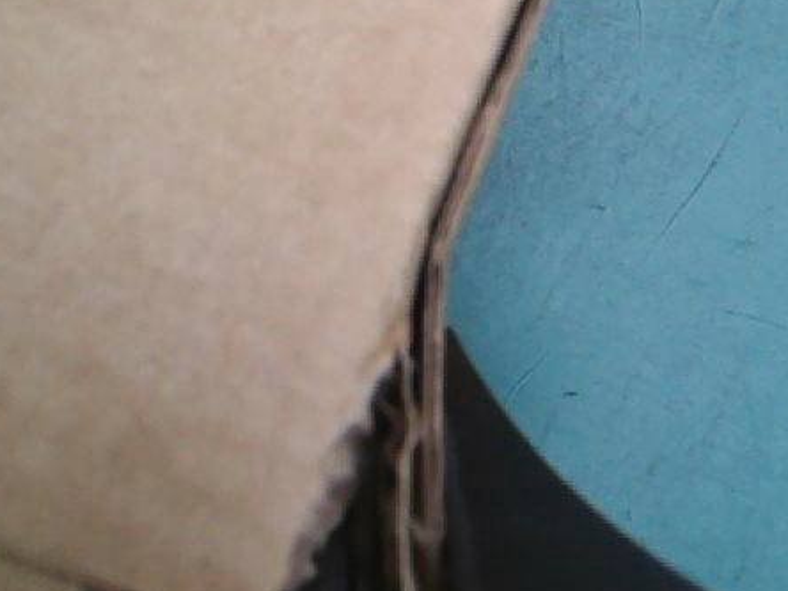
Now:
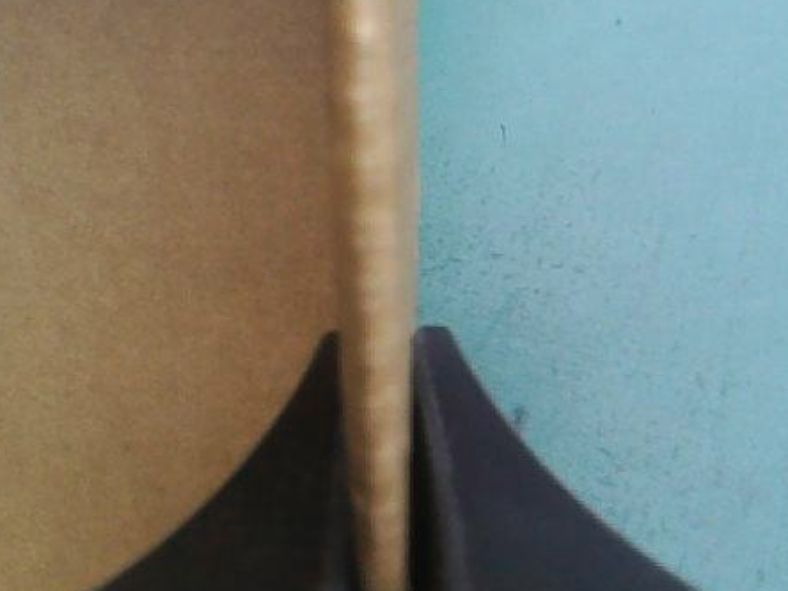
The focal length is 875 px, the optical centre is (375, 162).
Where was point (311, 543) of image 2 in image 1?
on the gripper
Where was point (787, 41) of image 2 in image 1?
out of view
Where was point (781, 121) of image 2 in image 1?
out of view
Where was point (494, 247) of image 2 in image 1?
out of view
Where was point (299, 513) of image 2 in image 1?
on the gripper
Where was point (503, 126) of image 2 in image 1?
out of view
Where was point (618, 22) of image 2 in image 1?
out of view
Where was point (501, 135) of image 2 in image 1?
out of view
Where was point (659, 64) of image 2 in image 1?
out of view
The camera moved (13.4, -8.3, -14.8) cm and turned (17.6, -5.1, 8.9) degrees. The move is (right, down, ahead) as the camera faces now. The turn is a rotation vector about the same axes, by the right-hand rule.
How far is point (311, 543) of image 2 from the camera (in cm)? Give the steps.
In image 1: it moves with the camera, so can't triangulate
Depth by eye ~ 7.1 cm
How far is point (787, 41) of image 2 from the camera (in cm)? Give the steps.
In image 1: out of view, so can't triangulate
Depth by eye ~ 45.8 cm
